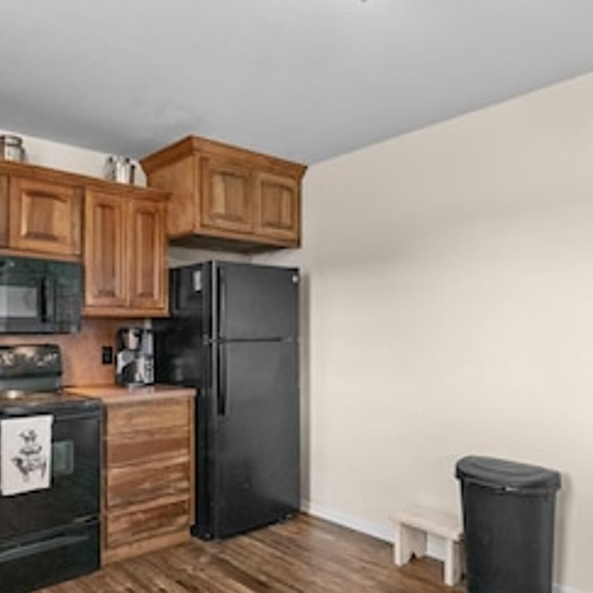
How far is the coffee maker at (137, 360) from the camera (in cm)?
360.0
